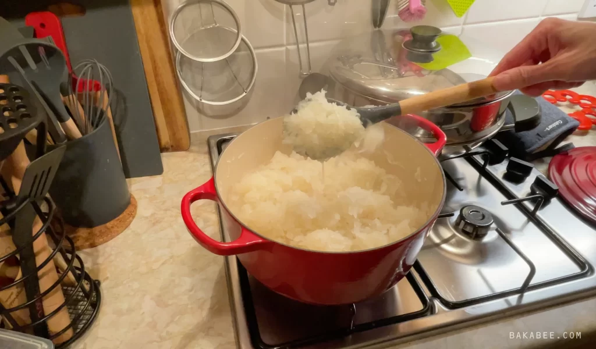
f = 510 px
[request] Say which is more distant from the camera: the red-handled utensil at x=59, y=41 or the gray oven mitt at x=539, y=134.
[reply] The gray oven mitt
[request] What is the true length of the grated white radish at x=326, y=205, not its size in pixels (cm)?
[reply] 22.9 centimeters
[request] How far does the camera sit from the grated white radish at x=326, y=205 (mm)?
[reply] 594 millimeters
